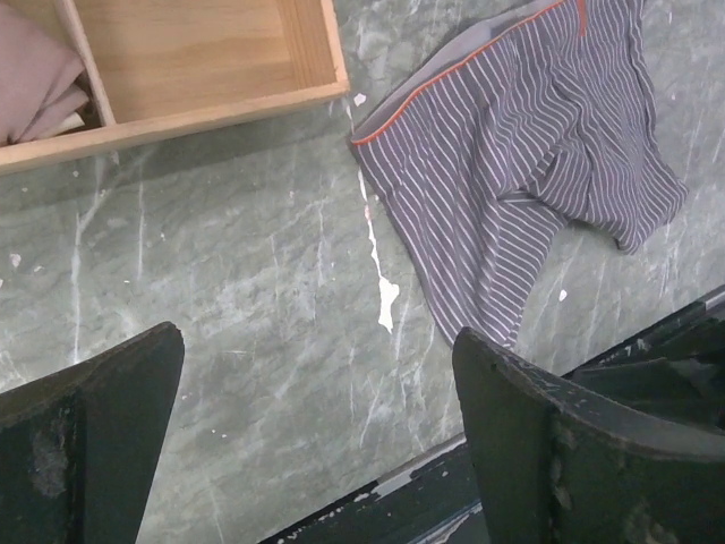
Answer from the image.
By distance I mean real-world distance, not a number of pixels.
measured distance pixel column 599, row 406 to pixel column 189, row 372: 231 mm.
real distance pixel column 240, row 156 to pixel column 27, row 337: 141 mm.
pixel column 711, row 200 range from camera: 522 mm.
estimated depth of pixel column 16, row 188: 216 mm.
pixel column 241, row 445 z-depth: 292 mm.
